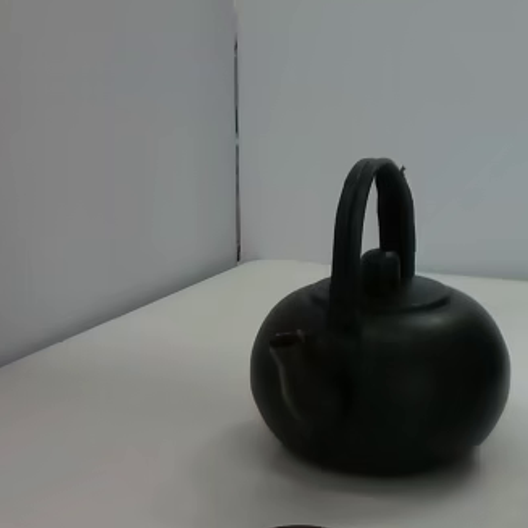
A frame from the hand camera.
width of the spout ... 2.7cm
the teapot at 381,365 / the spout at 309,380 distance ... 3.8cm
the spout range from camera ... 45.5cm
